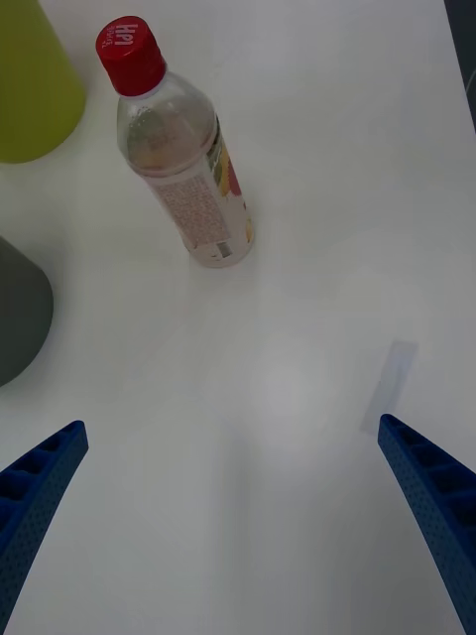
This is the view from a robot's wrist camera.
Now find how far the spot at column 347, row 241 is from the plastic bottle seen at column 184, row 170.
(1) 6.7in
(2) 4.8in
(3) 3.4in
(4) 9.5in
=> (1)
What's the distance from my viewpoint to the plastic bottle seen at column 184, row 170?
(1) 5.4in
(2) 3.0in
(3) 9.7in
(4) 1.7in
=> (3)
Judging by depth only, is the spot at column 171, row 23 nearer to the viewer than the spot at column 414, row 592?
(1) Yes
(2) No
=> (2)
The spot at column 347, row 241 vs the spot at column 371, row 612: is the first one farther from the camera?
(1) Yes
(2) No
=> (1)
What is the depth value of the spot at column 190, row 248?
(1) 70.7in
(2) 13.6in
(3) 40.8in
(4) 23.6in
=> (2)
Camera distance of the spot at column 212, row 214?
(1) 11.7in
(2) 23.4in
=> (1)
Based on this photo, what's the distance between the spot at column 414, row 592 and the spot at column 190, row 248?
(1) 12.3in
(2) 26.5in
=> (1)
